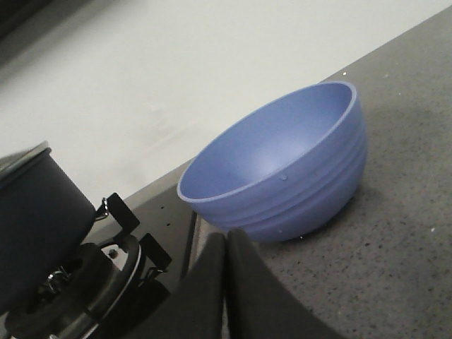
(1) Give the lateral move that would center the gripper on the blue bowl at column 275, row 176. (in mm)
Solution: right 26 mm
(2) how far in front of the tool tip is the blue bowl at column 275, row 176, along the approach
(in mm)
Solution: 77 mm
